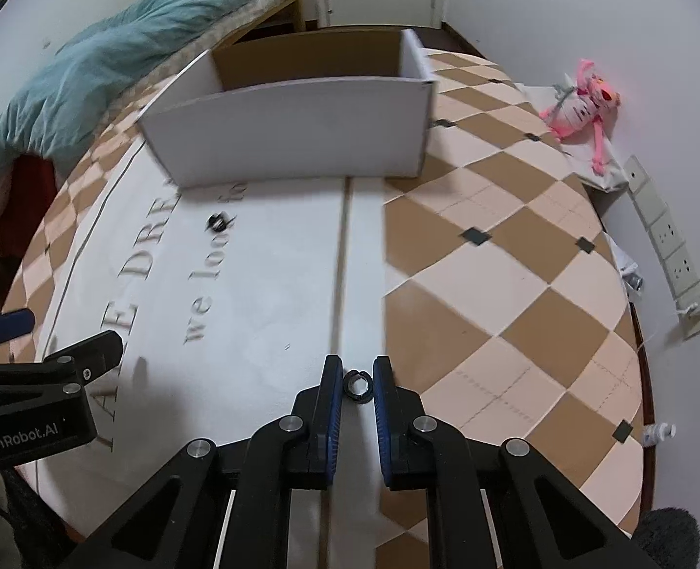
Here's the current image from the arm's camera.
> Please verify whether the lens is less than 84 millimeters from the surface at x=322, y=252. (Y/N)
N
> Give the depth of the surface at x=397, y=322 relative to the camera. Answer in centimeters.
14.0 centimeters
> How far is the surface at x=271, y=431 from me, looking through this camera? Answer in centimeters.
7.0 centimeters
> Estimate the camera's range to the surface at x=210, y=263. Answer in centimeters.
16.1 centimeters
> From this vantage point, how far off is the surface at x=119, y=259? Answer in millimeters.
169 millimeters
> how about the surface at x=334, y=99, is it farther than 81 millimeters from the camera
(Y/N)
Y
